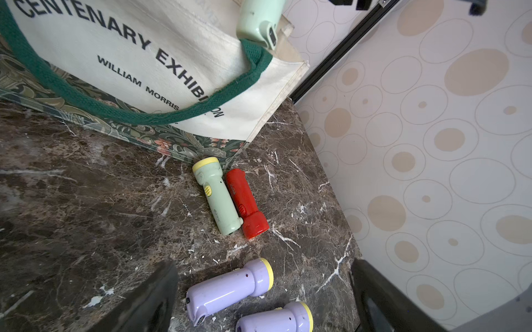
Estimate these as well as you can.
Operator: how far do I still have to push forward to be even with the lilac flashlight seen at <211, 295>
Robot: ~7.5 centimeters
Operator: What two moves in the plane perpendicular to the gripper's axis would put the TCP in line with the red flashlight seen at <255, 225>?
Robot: 1.3 centimeters left and 13.7 centimeters down
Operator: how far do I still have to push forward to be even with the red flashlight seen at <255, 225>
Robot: ~17.5 centimeters
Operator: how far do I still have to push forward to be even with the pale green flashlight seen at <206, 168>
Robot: ~20.5 centimeters
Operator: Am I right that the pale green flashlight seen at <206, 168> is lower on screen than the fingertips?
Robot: no
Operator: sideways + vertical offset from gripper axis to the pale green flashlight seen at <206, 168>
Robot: 9.3 centimeters left and 5.2 centimeters down
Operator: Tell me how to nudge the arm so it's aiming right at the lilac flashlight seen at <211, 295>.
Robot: 6.4 centimeters left and 14.9 centimeters down
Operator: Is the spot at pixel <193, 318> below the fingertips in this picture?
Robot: yes
